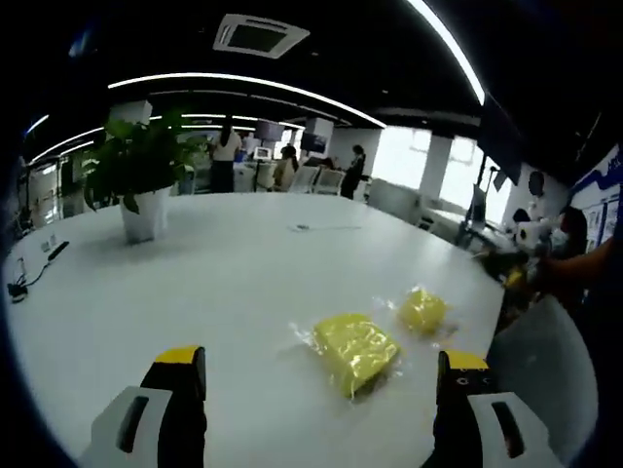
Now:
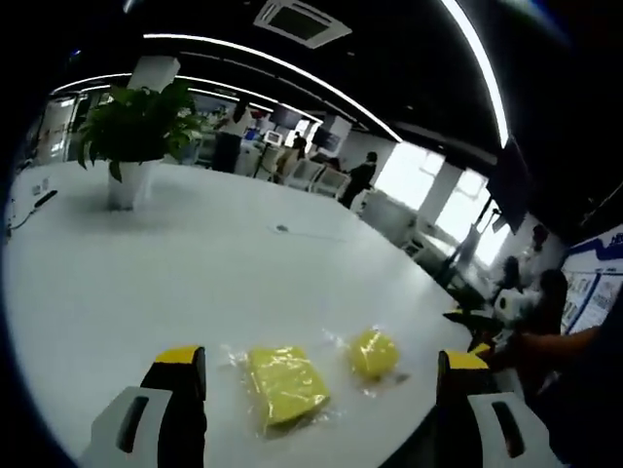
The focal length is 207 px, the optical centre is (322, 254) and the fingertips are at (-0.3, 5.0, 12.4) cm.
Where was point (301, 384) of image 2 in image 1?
[372, 344]
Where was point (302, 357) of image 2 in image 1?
[366, 320]
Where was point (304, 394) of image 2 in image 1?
[377, 352]
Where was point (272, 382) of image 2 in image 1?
[345, 347]
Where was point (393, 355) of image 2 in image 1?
[441, 308]
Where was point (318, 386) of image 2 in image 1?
[387, 344]
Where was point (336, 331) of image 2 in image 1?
[384, 298]
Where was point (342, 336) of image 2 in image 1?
[391, 300]
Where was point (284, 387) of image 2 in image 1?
[357, 350]
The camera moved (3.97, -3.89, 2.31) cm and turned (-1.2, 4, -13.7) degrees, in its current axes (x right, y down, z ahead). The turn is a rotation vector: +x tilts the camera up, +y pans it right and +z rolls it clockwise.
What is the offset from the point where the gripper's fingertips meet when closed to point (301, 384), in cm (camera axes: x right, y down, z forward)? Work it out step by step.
In image 1: (372, 344)
Lens distortion: too large to triangulate
Depth by eye ≈ 19.3 cm
Right of the camera ≈ -2.3 cm
Down from the camera ≈ 14.2 cm
Offset = (right, down, depth) − fingertips = (-2.3, 14.2, 19.3) − (-0.3, 5.0, 12.4) = (-2.0, 9.2, 6.9) cm
Is that point where the fingertips would close? no
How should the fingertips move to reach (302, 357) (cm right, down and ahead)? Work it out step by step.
In image 1: (366, 320)
Lens distortion: too large to triangulate
Depth by eye ≈ 22.6 cm
Right of the camera ≈ -2.4 cm
Down from the camera ≈ 12.3 cm
Offset = (right, down, depth) − fingertips = (-2.4, 12.3, 22.6) − (-0.3, 5.0, 12.4) = (-2.1, 7.3, 10.2) cm
Is that point where the fingertips would close? no
